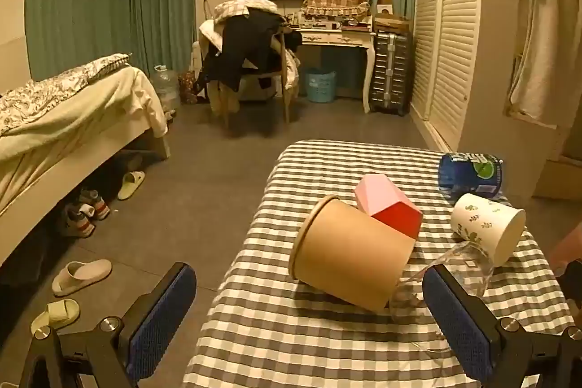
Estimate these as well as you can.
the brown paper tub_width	8.6 cm
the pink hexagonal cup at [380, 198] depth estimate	28.8 cm
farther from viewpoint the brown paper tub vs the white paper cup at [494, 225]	The white paper cup
